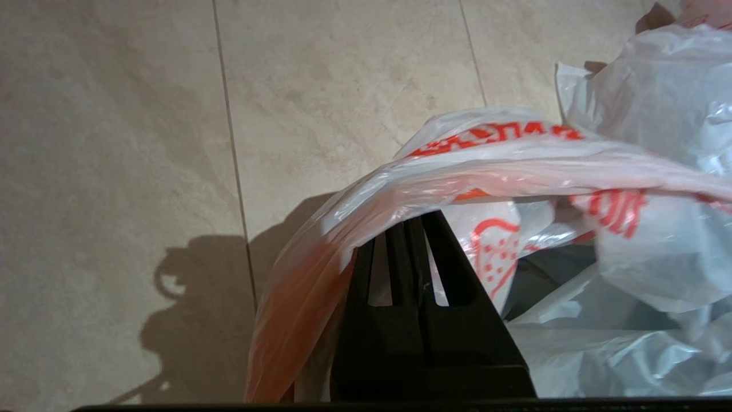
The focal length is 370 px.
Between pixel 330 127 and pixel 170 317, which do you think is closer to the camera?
pixel 170 317

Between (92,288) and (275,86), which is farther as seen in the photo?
(275,86)

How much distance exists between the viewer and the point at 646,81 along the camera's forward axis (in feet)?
1.25

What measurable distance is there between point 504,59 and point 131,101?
436mm

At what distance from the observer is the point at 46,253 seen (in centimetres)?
33.5

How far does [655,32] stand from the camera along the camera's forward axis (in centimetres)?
42.7

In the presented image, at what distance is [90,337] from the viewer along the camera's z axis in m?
0.33

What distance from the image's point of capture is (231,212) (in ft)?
1.23

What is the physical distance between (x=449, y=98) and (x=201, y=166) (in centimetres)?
29.3

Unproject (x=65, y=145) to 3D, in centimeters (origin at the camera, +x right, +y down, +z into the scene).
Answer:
(-28.5, -6.1, 35.2)

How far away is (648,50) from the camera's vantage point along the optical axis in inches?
16.25

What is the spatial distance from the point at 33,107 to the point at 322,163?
0.28m

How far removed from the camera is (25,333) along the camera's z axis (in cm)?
32.2

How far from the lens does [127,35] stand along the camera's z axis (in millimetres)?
377

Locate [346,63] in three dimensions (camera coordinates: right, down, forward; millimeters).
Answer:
(-22, -168, 429)

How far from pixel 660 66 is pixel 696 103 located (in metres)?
0.06
